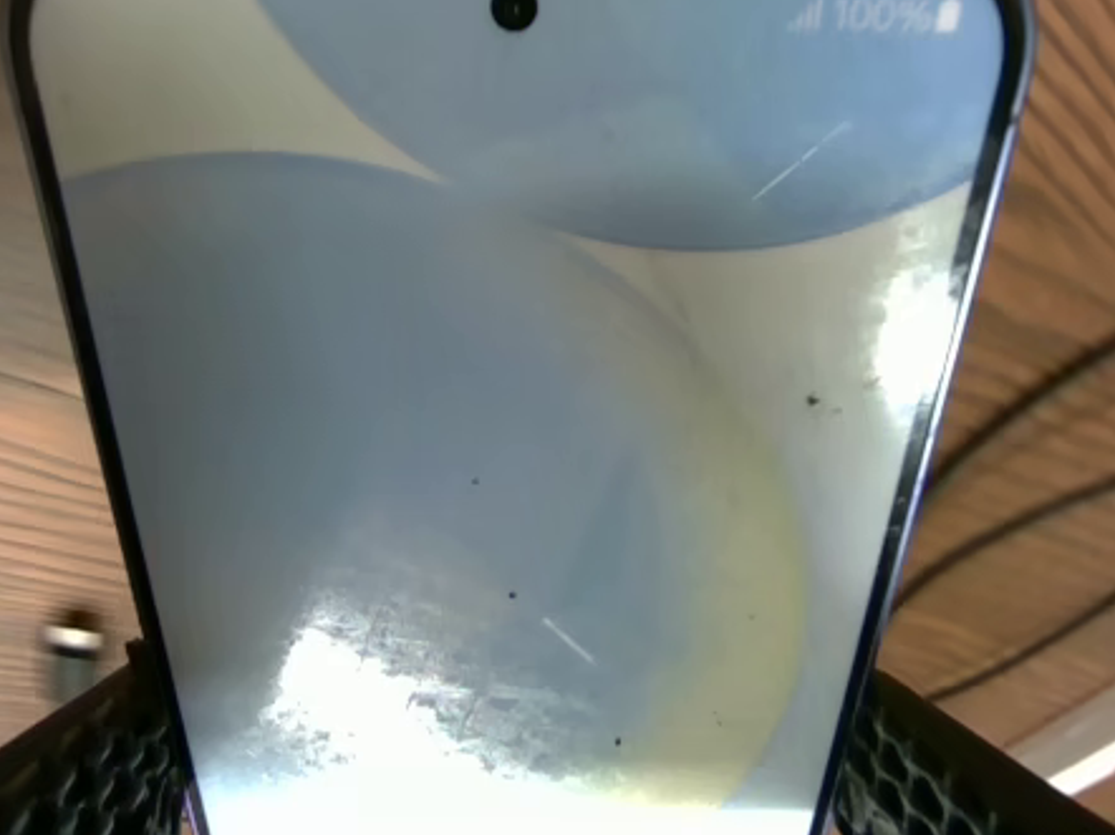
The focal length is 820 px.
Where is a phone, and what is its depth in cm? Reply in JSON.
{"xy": [515, 225], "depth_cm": 6.4}
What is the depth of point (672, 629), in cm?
8.1
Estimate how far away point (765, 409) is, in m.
0.071
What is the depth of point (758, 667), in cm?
8.3
